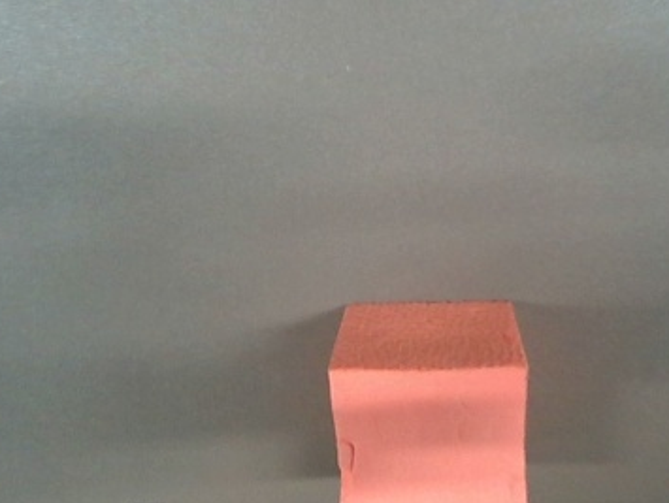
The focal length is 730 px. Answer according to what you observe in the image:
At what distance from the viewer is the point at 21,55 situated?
255 millimetres

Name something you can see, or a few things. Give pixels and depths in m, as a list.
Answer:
- orange block [432, 421]: 0.211 m

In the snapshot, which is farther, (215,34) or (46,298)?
(46,298)

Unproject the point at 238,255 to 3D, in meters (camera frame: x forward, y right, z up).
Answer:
(0.265, -0.033, -0.002)

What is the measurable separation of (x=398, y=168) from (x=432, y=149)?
0.52 inches

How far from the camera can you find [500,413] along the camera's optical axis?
20.8 centimetres

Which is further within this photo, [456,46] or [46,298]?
[46,298]

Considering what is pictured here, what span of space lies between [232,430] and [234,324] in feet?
0.143

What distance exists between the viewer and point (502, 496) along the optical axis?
0.215 metres

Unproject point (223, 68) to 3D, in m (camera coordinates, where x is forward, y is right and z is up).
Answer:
(0.248, -0.035, 0.060)

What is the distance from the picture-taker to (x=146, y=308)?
0.275 m

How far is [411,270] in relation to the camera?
259 mm

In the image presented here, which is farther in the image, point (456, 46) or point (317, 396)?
point (317, 396)

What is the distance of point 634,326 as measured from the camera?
0.254 m

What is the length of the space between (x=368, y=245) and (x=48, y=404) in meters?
0.139

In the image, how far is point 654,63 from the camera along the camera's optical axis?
0.750 feet

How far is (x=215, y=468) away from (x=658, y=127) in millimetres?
208

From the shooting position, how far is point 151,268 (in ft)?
0.888
